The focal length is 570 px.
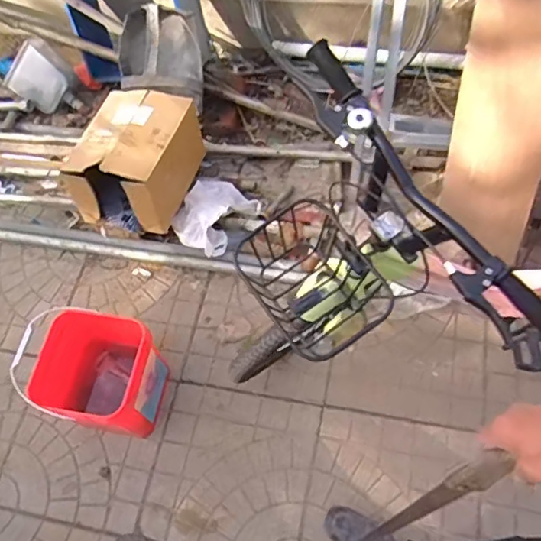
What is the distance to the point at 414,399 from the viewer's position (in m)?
1.438

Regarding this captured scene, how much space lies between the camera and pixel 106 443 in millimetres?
1451

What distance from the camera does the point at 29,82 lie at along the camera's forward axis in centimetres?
192.3

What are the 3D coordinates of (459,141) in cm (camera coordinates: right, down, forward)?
(44.8, -30.5, 134.6)

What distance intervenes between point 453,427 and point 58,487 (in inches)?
38.91

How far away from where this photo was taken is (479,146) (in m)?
1.343

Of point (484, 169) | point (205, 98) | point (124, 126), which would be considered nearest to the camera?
point (484, 169)

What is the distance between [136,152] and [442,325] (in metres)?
0.921

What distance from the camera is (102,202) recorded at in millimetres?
1588

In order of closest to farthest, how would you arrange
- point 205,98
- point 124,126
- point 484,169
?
1. point 484,169
2. point 124,126
3. point 205,98

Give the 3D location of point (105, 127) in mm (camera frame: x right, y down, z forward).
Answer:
(-453, -392, 1565)

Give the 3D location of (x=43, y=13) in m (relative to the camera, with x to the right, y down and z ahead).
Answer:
(-0.815, -0.921, 2.038)

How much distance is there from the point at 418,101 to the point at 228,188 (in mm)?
732

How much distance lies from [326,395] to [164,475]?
0.451m

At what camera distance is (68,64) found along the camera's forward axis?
197.7 cm

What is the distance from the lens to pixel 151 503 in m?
1.378

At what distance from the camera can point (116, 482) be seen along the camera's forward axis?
1408 mm

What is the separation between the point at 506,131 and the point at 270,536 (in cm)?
108.5

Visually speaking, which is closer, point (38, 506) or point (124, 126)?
point (38, 506)

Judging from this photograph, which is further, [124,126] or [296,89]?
[296,89]

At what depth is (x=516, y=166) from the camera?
134.9 cm

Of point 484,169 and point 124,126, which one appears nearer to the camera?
point 484,169

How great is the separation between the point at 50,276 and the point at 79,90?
70.8cm
